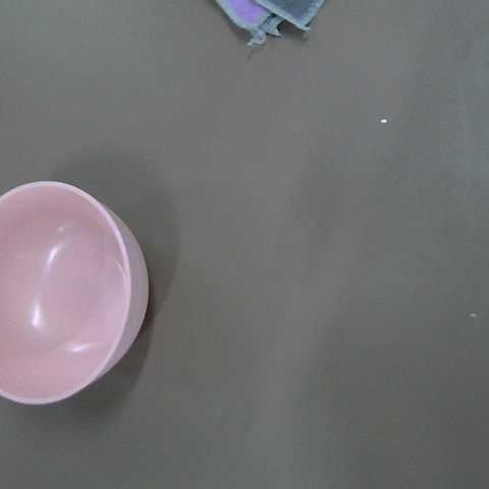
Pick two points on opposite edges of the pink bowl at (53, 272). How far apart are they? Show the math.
True span ≈ 13.0 cm
Edges: (53, 182), (53, 400)
Span in the image = 400 - 182 = 218 px
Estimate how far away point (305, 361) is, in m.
0.289
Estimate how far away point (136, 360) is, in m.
0.323
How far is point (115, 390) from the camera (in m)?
0.324
